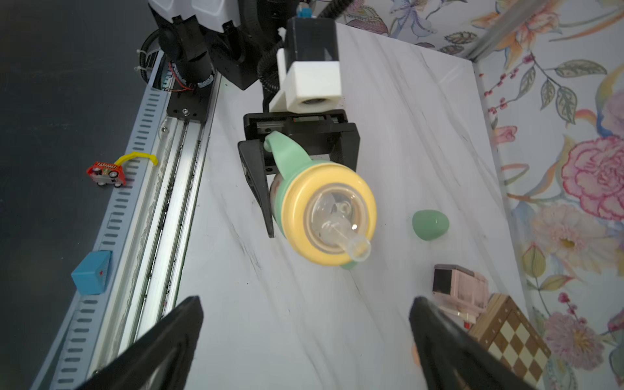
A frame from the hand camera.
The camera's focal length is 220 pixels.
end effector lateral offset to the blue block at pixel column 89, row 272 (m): left 0.297
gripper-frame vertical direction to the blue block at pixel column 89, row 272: down
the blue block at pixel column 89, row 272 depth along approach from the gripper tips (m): 0.154
